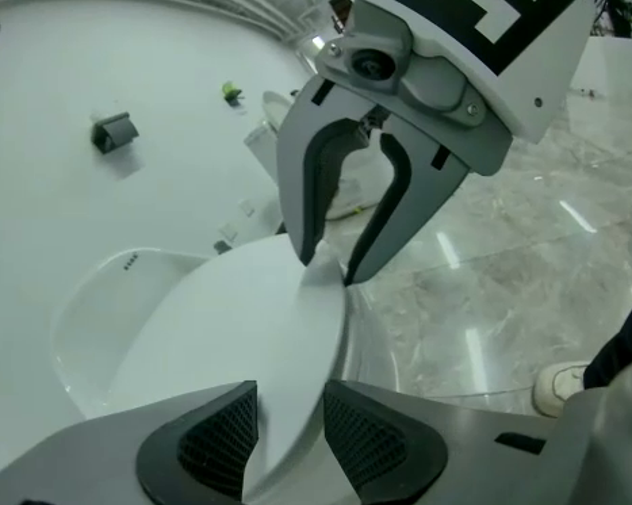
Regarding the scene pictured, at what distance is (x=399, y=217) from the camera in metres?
0.115

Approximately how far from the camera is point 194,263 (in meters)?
0.432

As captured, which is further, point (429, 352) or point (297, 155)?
point (429, 352)

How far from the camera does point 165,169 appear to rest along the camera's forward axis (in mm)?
808

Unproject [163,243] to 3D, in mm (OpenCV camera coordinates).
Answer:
(-634, -57, 719)

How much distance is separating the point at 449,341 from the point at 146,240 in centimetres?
108.2

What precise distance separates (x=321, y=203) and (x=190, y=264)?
42.8 cm

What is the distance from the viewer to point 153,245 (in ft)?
2.228

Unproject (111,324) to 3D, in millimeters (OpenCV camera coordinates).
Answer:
(-430, 141, 288)

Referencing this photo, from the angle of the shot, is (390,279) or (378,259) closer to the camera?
(378,259)

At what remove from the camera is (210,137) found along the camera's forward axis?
1.119 m

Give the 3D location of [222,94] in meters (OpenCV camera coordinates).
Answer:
(-0.686, -1.289, 1.337)

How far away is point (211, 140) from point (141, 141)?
1.556 ft

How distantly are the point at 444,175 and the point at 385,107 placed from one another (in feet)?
0.147

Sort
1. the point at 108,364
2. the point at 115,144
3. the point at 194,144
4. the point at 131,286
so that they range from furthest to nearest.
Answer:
the point at 194,144 > the point at 115,144 > the point at 131,286 > the point at 108,364

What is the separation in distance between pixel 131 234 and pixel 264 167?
0.753m

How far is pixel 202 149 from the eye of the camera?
3.415 feet

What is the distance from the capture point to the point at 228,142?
1.249 metres

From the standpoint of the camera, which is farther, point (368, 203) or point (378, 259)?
point (368, 203)

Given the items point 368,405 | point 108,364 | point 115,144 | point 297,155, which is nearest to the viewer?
point 368,405

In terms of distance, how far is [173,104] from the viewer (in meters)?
0.920

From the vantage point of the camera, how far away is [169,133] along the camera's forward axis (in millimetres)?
865

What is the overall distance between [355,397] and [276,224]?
57.25 inches
